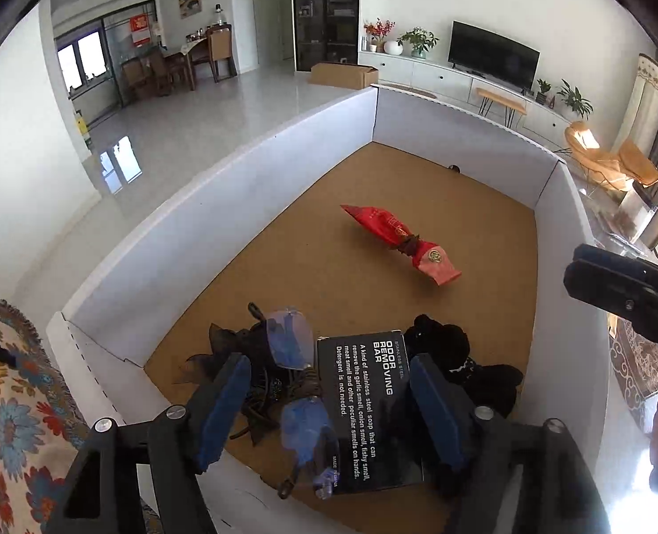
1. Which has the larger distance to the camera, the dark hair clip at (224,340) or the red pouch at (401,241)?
red pouch
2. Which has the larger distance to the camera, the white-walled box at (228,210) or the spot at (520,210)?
spot at (520,210)
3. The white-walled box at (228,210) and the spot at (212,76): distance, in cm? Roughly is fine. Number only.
427
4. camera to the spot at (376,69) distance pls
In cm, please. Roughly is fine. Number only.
219
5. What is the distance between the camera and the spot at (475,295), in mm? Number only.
228
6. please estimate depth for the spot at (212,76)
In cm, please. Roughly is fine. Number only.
303
